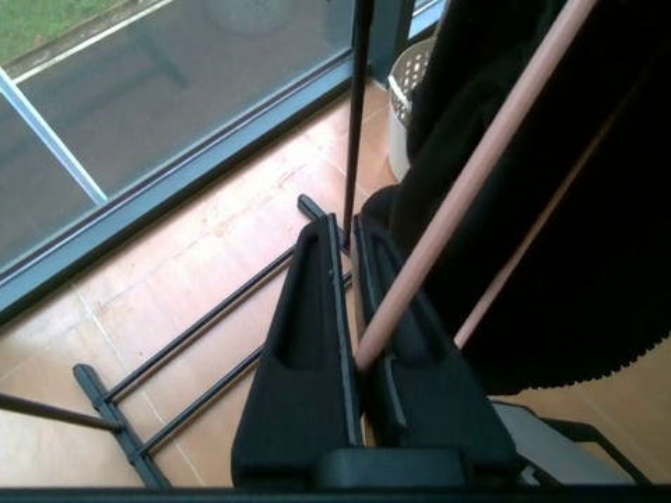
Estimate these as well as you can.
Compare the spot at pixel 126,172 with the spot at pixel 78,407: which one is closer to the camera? Closer: the spot at pixel 78,407
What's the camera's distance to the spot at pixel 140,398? About 109 centimeters from the camera.
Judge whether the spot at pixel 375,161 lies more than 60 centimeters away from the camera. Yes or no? yes
